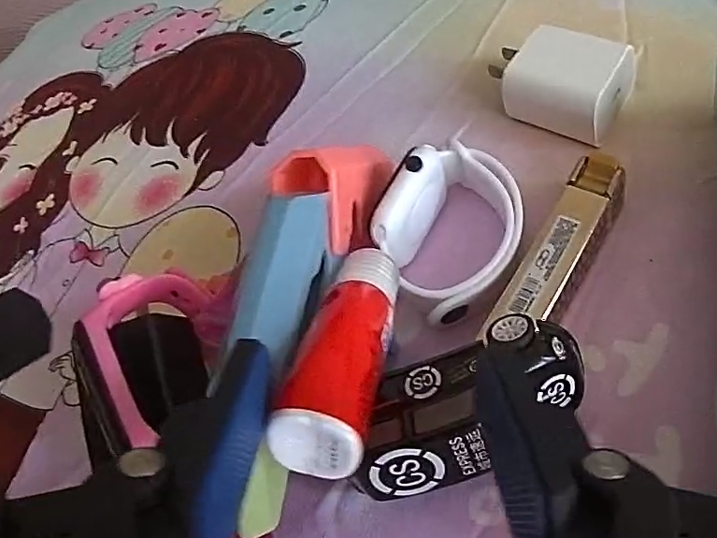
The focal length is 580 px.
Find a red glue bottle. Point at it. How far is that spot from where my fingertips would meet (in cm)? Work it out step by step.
Where the fingertips would meet: pixel (371, 362), depth ≈ 12.9 cm
Red glue bottle: pixel (317, 428), depth ≈ 10.9 cm
Ahead = object depth − fingertip depth = 10.9 − 12.9 = -2.0 cm
Right of the fingertips ≈ -1.1 cm
Down from the fingertips ≈ 0.8 cm
Straight-line distance = √(ahead² + right² + down²) = √((-2.0)² + (-1.1)² + 0.8²) = 2.4 cm
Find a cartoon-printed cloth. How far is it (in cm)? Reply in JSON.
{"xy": [124, 140], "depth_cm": 29.8}
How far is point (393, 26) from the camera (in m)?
0.293
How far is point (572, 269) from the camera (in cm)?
16.3
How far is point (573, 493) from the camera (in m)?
0.070
